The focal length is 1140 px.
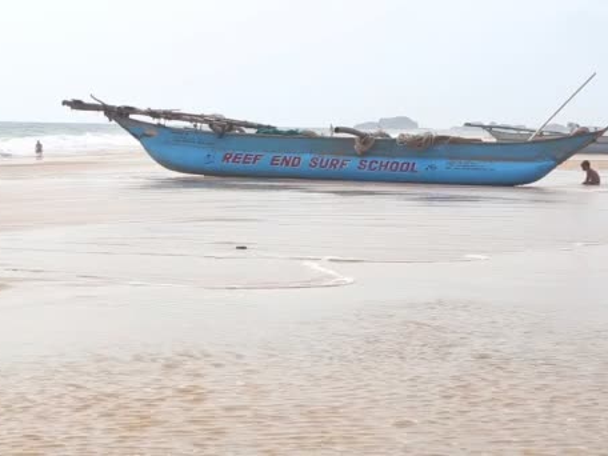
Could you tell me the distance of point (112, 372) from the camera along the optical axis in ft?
17.3

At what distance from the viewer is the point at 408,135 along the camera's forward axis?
86.2 ft

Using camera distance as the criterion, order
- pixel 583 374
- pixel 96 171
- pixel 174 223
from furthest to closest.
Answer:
pixel 96 171 > pixel 174 223 > pixel 583 374

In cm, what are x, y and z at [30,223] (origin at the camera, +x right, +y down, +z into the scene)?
(-332, -6, 1373)

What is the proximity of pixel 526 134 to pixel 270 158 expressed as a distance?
2462cm

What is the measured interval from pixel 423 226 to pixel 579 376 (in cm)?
862

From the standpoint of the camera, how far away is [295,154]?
1007 inches

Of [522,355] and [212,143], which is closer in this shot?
[522,355]

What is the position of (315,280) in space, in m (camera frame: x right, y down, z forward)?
(0.09, 0.40, 8.65)

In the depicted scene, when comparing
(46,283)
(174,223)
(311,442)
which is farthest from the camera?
(174,223)

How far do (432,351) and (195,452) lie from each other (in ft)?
7.05

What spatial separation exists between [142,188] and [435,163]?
696cm

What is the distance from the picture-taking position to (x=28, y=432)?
4.23 m

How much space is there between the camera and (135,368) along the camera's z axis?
5386mm

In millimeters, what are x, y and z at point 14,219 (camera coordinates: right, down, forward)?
(-3668, -110, 14328)

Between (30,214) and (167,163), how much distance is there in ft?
38.3

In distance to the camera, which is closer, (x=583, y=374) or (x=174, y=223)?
(x=583, y=374)

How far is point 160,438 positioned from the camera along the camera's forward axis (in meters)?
4.18

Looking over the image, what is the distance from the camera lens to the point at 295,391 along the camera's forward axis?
16.2 feet

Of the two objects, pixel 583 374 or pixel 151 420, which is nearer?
pixel 151 420

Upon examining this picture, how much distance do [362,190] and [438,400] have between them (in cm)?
1753

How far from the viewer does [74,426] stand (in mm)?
4329

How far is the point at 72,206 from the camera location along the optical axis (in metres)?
17.0
